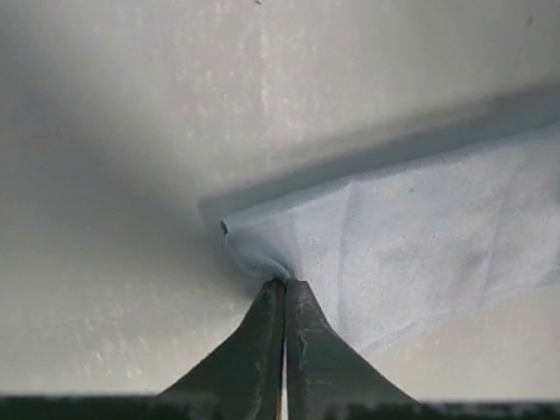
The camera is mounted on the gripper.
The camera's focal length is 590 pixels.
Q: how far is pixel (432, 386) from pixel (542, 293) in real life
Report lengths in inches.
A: 2.0
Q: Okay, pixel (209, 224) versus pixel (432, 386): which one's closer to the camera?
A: pixel (209, 224)
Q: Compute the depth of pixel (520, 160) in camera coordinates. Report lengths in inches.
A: 6.3
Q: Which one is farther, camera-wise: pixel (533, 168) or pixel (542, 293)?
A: pixel (542, 293)
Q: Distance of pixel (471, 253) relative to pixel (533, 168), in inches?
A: 1.2
